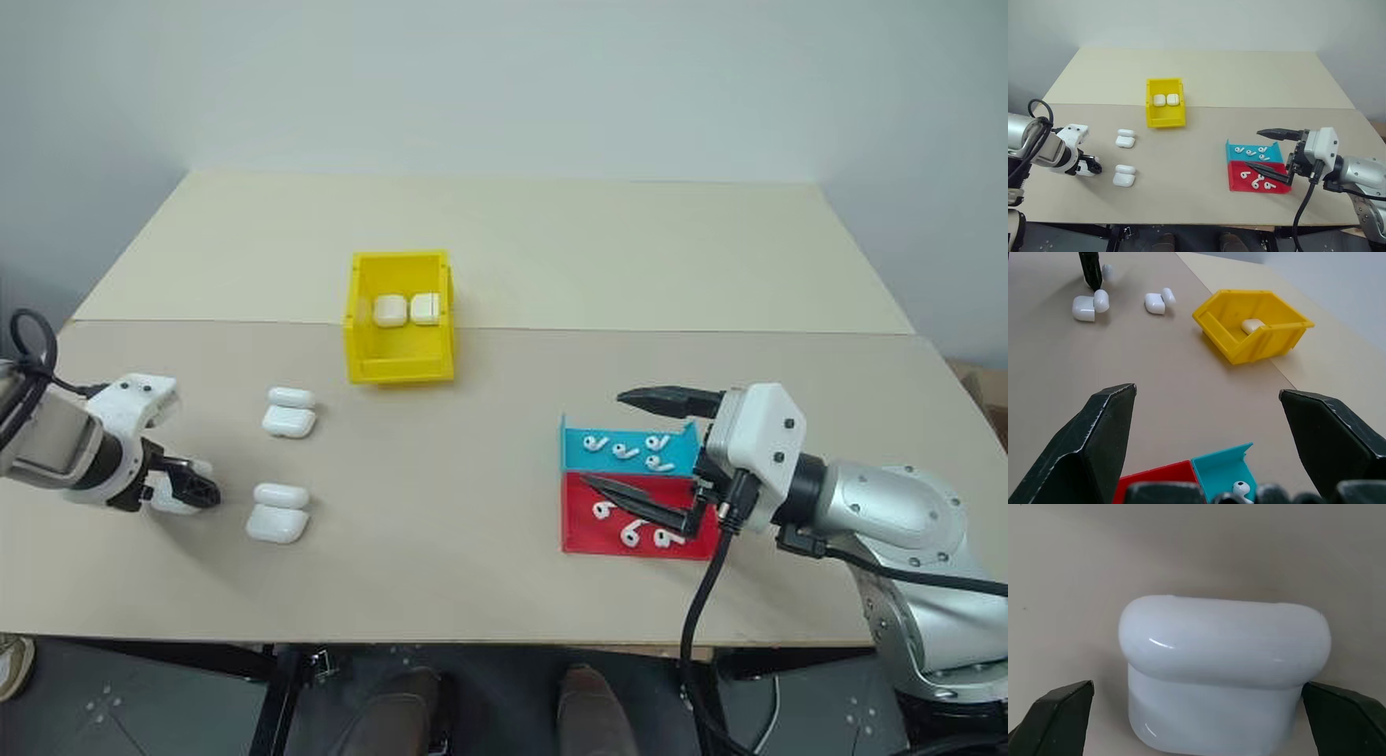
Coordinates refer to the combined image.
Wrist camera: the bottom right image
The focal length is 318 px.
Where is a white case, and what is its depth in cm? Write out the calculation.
Pixel: (1223, 679)
Edges: (1128, 672), (1304, 684)
Span in the image = √((1304 − 1128)² + (684 − 672)²) = 176 px
Real span ≈ 4.7 cm
Depth = focal length × real span ÷ span in the image = 318 × 4.7 ÷ 176 = 8.5 cm
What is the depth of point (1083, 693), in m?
0.089
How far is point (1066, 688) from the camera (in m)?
0.089
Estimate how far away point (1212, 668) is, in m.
0.078
